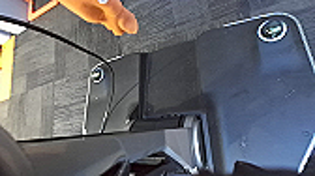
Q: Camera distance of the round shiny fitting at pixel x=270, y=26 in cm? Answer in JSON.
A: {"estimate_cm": 38.0}
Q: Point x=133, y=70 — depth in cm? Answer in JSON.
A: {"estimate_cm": 55.4}
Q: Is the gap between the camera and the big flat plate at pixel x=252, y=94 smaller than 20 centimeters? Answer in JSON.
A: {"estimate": false}
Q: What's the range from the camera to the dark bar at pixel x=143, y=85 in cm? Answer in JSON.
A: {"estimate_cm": 54.0}
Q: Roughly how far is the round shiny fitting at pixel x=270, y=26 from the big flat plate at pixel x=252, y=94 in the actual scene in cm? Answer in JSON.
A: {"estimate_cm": 16.5}
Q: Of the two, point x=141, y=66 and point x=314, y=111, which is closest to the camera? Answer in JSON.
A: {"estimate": "point x=314, y=111"}
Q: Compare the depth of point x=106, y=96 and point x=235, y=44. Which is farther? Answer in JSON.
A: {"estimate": "point x=106, y=96"}
